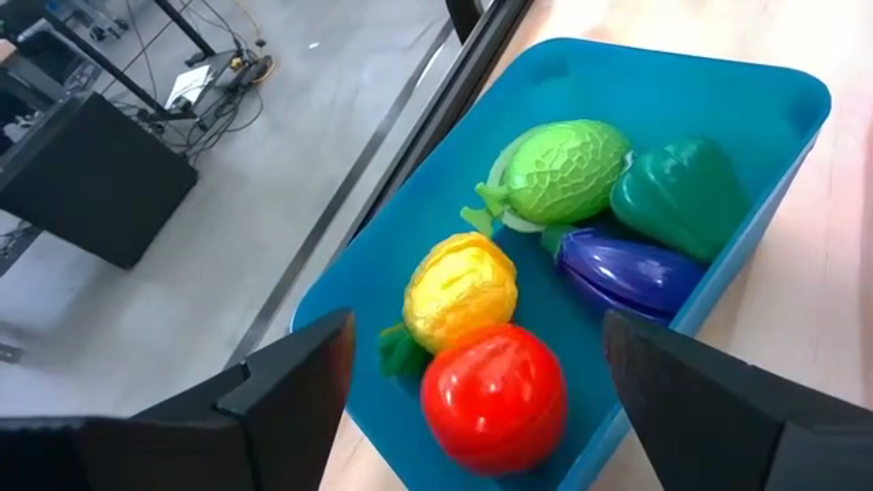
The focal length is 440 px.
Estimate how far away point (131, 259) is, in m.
2.002
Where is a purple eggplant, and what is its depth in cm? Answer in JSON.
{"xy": [630, 273], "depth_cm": 17.6}
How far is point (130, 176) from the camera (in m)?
1.954
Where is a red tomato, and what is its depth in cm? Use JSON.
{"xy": [494, 397], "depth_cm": 15.2}
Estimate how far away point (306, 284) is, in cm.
154.4
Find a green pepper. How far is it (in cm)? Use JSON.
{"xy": [682, 198], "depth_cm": 17.4}
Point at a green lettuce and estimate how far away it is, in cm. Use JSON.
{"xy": [562, 172], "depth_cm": 20.0}
